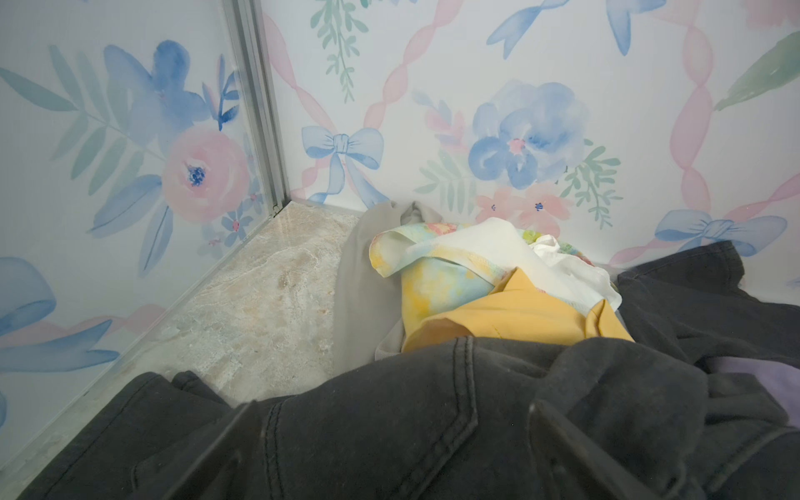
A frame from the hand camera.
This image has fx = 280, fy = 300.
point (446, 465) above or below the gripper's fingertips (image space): Below.
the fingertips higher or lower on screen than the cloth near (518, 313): Lower.
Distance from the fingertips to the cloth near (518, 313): 12.9cm.
